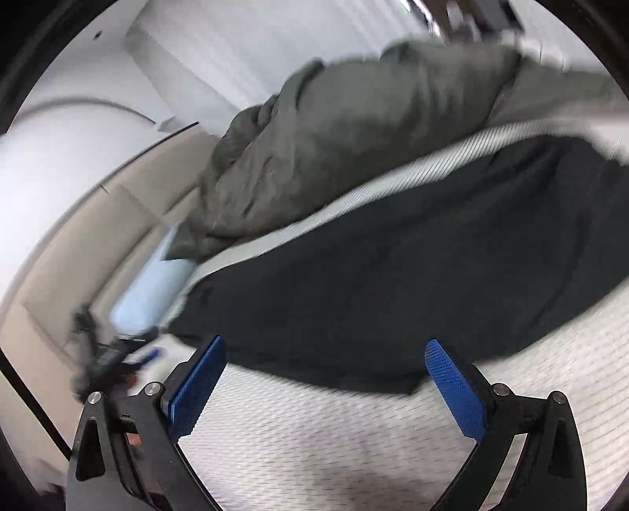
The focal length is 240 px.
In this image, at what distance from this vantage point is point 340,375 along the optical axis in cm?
22.7

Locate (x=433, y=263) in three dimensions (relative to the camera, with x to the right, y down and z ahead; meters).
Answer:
(0.118, -0.006, 0.244)

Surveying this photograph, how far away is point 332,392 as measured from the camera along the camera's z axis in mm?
220

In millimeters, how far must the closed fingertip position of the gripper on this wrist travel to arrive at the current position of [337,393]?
123

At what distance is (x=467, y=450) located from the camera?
0.118 meters

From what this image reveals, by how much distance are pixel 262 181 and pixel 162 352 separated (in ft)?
1.655

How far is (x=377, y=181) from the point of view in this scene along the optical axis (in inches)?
17.47

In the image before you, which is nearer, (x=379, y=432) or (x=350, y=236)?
(x=379, y=432)

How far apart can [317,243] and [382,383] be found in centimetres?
24.6

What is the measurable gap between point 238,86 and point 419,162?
5.379 feet

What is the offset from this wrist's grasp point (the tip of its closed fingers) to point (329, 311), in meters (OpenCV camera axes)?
(0.005, 0.014, 0.158)

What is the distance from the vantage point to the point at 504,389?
0.060 metres

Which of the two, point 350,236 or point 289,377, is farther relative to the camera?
point 350,236

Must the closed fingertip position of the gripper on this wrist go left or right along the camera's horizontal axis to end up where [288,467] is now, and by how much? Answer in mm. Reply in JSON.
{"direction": "left", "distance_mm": 38}

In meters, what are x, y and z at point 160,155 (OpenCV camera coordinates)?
(-1.079, -0.753, 1.190)

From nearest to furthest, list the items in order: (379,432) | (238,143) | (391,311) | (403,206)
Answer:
(379,432) → (391,311) → (403,206) → (238,143)

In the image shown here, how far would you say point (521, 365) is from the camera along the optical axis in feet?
0.426

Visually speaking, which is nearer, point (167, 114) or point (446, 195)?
point (446, 195)

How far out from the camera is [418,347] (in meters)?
0.199

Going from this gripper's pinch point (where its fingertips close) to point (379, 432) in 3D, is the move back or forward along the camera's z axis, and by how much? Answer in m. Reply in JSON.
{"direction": "forward", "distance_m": 0.040}

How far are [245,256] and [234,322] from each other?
262mm

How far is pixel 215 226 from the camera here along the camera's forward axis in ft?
2.221

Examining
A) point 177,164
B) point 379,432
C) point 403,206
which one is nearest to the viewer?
point 379,432

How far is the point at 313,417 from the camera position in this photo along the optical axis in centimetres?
21.1

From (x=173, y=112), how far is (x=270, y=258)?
1.919 m

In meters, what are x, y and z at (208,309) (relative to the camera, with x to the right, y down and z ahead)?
(-0.243, 0.086, 0.462)

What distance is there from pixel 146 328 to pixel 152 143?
1.386 m
